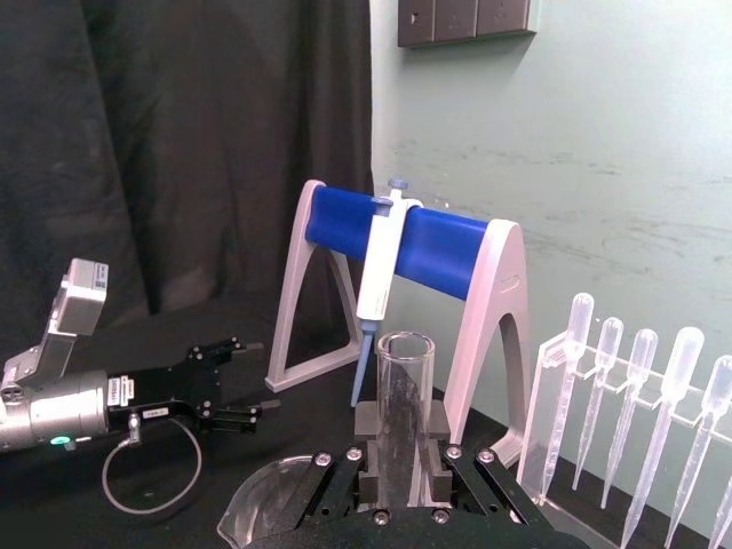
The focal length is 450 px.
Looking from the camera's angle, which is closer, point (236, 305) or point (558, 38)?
point (558, 38)

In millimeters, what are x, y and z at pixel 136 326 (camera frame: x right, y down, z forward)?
(-397, 89, 777)

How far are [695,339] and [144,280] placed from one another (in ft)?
2.605

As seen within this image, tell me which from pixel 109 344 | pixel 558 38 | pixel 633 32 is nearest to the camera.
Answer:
pixel 633 32

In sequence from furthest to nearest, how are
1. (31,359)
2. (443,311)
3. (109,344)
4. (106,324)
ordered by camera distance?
(443,311)
(106,324)
(109,344)
(31,359)

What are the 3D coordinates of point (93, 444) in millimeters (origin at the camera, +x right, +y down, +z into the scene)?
(-309, 192, 507)

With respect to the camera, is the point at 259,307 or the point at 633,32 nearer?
the point at 633,32

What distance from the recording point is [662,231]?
2.067 feet

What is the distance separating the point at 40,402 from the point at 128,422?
2.71 inches

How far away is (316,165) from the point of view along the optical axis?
89.3 cm

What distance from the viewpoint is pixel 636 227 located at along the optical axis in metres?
0.654

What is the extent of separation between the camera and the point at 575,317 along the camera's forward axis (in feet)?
1.108

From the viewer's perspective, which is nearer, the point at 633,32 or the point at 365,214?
the point at 365,214

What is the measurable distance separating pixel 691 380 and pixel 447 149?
0.546 m

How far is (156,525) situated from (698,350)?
1.524ft

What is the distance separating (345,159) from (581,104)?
443mm

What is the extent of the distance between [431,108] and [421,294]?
395 mm

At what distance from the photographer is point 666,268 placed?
640 mm

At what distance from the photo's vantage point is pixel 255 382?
0.627 m

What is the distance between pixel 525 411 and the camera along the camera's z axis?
47.5 cm

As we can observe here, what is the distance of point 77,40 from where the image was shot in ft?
2.042

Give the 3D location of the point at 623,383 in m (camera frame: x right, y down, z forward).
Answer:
(0.185, 0.078, 0.319)

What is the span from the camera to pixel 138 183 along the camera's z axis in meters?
0.748
